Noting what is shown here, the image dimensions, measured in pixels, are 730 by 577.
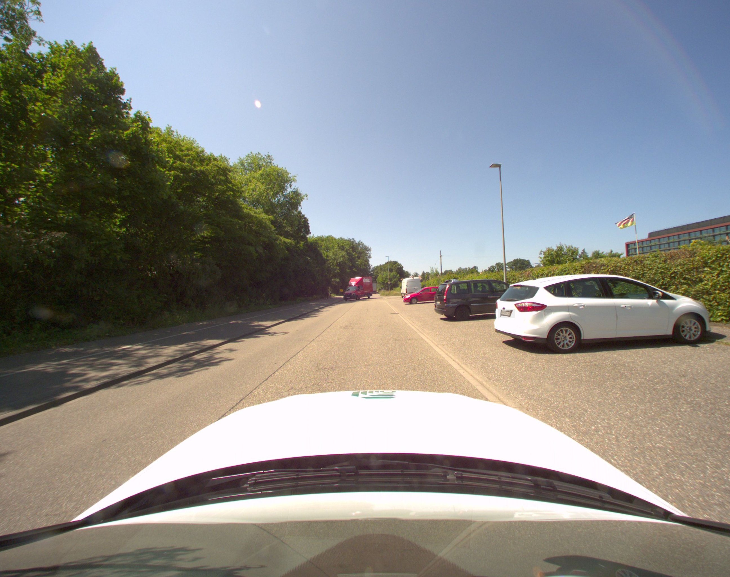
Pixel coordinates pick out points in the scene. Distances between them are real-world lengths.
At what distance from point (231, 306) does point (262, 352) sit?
50.6 feet

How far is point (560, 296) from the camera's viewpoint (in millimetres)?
5814

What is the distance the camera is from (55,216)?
913 cm

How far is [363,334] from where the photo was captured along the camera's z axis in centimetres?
942

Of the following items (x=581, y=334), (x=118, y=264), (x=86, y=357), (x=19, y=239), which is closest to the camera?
(x=581, y=334)

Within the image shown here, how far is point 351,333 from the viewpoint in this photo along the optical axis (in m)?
9.67

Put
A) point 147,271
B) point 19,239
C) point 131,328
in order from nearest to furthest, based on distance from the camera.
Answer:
point 19,239
point 131,328
point 147,271

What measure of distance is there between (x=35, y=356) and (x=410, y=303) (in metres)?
21.6

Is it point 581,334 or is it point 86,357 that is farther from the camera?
point 86,357

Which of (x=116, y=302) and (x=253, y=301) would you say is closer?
(x=116, y=302)

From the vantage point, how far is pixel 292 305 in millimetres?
28321

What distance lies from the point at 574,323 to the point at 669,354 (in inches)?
56.8

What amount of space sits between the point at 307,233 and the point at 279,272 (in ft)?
51.2

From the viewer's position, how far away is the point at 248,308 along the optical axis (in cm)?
2116

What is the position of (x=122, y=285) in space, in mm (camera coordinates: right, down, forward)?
(-10501, -45, 11560)

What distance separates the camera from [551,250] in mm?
16433

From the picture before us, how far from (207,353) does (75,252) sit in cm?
603

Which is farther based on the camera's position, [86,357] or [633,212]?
[633,212]

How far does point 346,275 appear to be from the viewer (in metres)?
77.0

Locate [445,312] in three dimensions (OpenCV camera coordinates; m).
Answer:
(3.29, 1.11, 11.93)

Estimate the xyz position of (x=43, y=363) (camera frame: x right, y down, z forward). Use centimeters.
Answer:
(-770, 179, 645)

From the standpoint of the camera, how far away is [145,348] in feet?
26.4

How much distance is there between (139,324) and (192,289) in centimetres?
338
